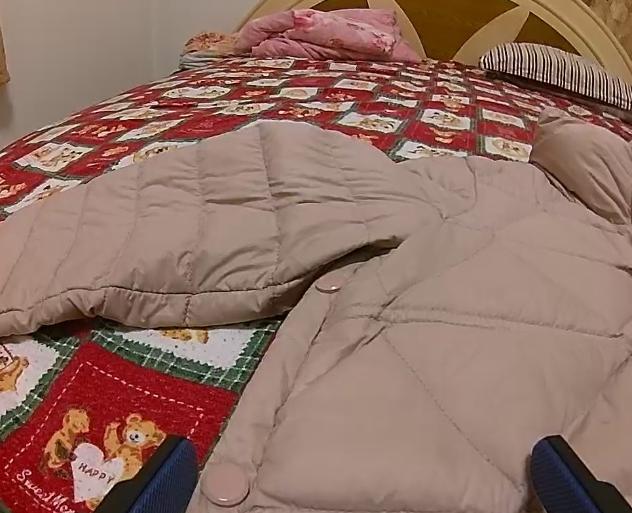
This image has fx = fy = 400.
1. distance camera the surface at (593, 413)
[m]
The depth is 0.104m.
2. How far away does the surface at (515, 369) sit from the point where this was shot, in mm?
It's about 125mm away.
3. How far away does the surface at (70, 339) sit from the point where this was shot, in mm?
185mm, roughly.
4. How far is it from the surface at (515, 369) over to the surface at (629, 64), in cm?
Straight line: 178.5cm.
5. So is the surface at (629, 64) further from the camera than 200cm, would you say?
no
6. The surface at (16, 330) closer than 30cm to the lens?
yes
